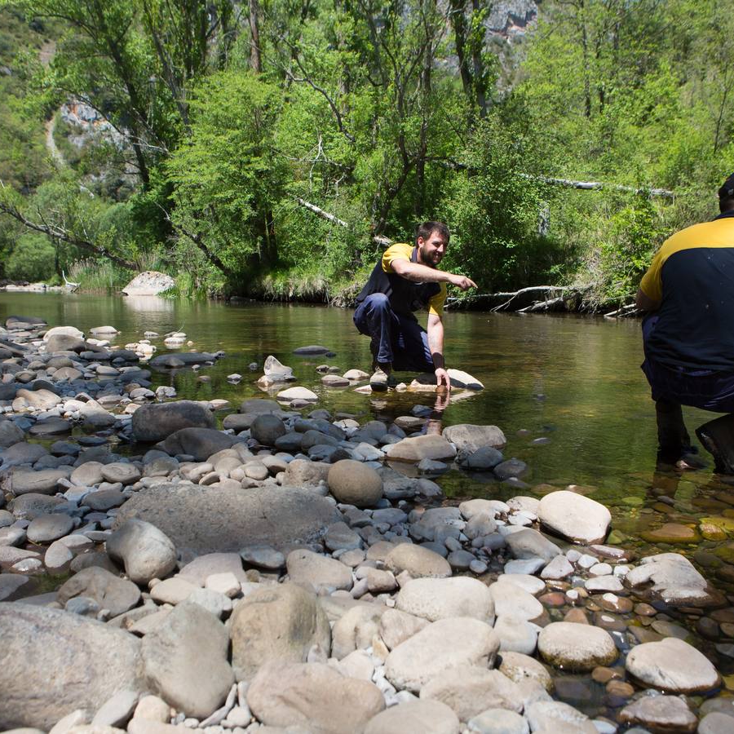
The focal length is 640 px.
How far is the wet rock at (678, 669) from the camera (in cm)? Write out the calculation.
Edges: (625, 660), (720, 677)
Physical span ~ 28.6 cm
Span in pixels = sqrt((720 - 625)**2 + (677 - 660)**2) = 97 px
Distance = focal length * physical span / span in pixels = 640 * 28.6 / 97 = 188.7 cm
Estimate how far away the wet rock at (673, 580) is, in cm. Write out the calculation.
Edges: (639, 563), (722, 600)
Physical span ~ 34.7 cm
Span in pixels = sqrt((722 - 639)**2 + (600 - 563)**2) = 91 px
Distance = focal length * physical span / span in pixels = 640 * 34.7 / 91 = 244.0 cm
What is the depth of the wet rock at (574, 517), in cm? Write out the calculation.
Edges: (539, 502), (608, 529)
Physical span ~ 34.3 cm
Span in pixels = sqrt((608 - 539)**2 + (529 - 502)**2) = 74 px
Distance = focal length * physical span / span in pixels = 640 * 34.3 / 74 = 296.6 cm
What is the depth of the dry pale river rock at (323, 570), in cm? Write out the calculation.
Edges: (285, 562), (353, 583)
Physical span ~ 28.4 cm
Span in pixels = sqrt((353 - 285)**2 + (583 - 562)**2) = 71 px
Distance = focal length * physical span / span in pixels = 640 * 28.4 / 71 = 256.0 cm
